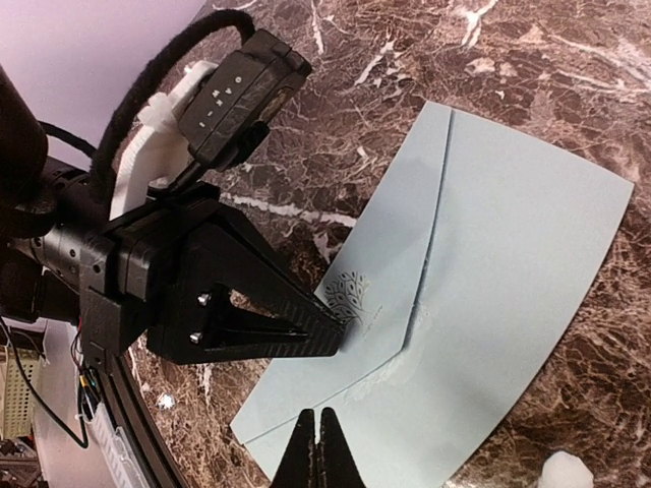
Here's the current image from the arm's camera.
- State how much farther from the camera pixel (476, 100) is than pixel (610, 179).
- 4.6 cm
- Give the range difference of pixel (387, 164) relative to pixel (65, 218).
- 4.6 cm
- Compare the depth of pixel (379, 313) and pixel (291, 89); which is closer to the camera?
- Pixel (291, 89)
- From the camera, how far is pixel (424, 471)?
- 12.2 cm
